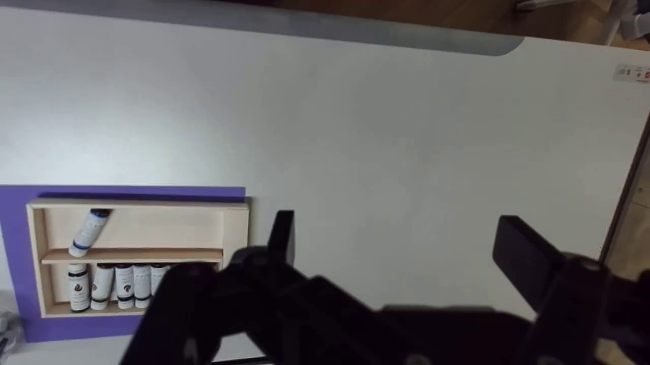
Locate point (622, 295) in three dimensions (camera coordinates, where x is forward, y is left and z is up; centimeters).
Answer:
(11.2, -8.9, -3.3)

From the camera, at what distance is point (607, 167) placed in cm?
74.6

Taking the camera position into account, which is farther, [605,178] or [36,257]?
[605,178]

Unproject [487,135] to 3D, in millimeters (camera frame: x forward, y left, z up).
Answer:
(655, -283, 86)

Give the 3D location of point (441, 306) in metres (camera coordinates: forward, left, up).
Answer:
(0.766, -0.234, -0.251)

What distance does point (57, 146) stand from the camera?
50.1 centimetres

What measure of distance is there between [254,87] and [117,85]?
7.04 inches

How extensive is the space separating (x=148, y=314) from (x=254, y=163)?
0.491 meters

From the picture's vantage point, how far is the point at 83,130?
502 mm

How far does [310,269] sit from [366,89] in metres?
0.324

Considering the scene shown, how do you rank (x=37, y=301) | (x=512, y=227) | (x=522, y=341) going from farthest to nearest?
(x=37, y=301) → (x=512, y=227) → (x=522, y=341)

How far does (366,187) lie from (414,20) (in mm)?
896

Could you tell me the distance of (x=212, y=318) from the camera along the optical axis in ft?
0.359

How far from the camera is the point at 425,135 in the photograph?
62.6cm

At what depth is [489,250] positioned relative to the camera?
0.745 m

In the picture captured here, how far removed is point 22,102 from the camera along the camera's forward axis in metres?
0.475

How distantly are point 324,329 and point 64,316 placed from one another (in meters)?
0.646

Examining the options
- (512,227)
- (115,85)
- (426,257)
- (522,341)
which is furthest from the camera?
(426,257)

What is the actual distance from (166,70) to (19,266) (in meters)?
0.359

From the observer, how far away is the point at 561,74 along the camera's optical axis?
0.652m

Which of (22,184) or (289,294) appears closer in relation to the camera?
(289,294)

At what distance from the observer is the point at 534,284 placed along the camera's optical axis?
131 mm
